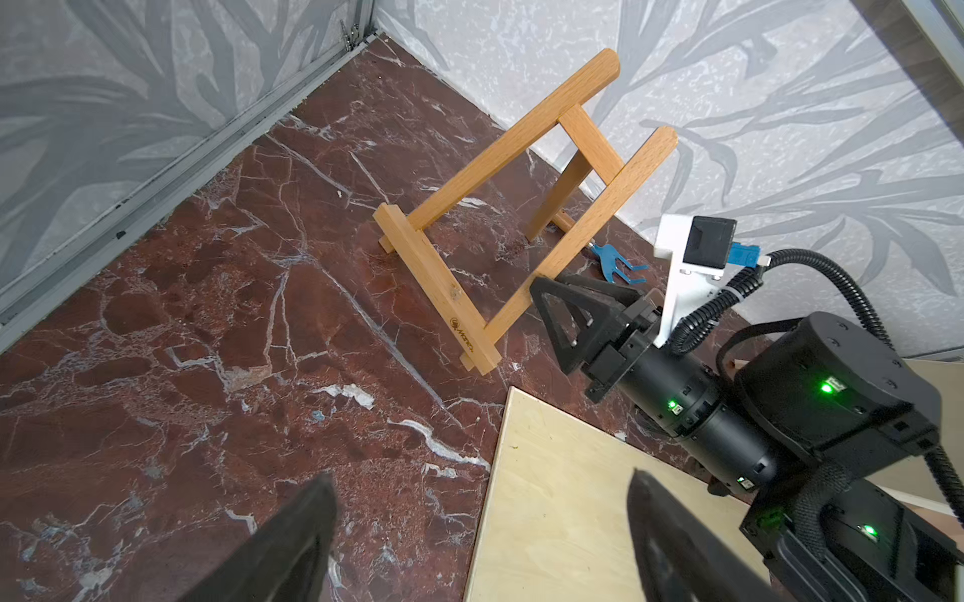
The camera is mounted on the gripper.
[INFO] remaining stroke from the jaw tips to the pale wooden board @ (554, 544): 14 centimeters
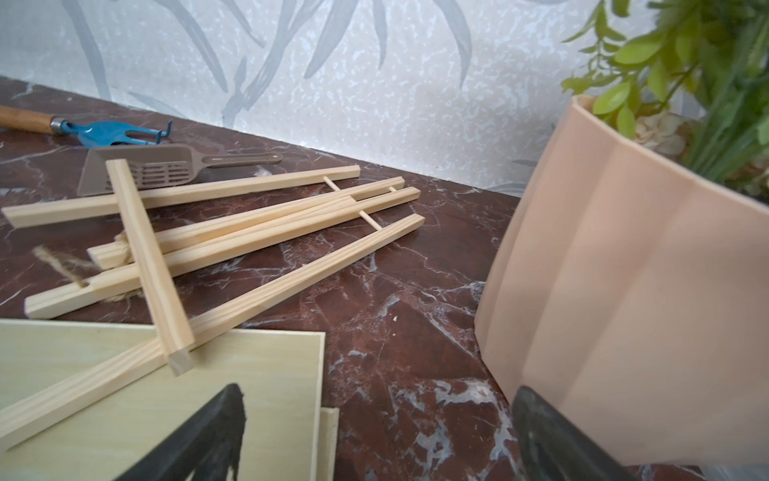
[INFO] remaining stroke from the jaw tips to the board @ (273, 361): 7 centimeters
